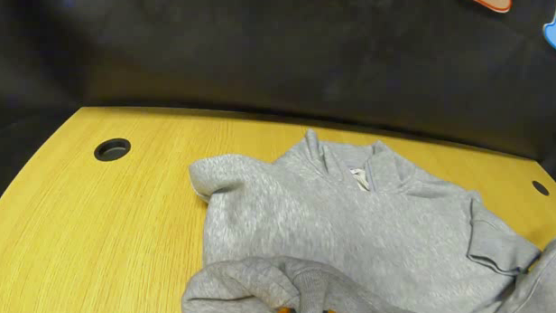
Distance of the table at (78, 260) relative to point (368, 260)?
10.5 inches
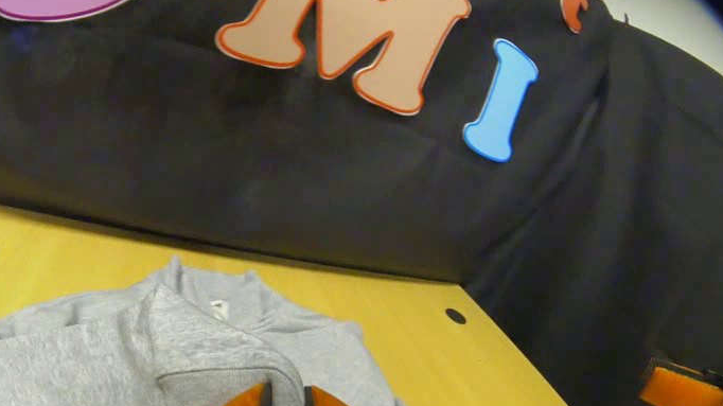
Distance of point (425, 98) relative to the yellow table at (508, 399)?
21.9 inches
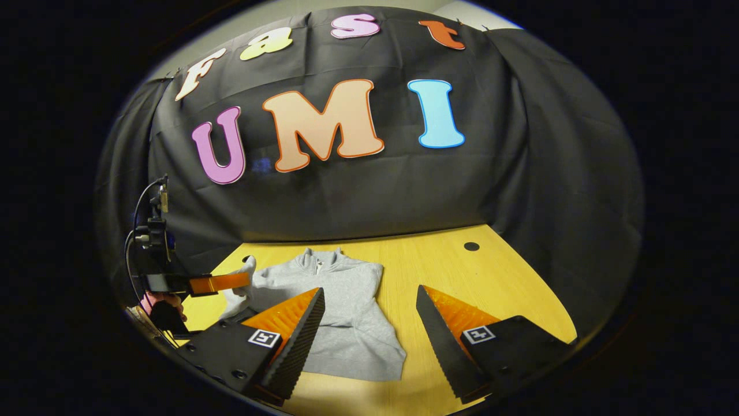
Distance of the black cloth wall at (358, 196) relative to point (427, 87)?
21.6 inches
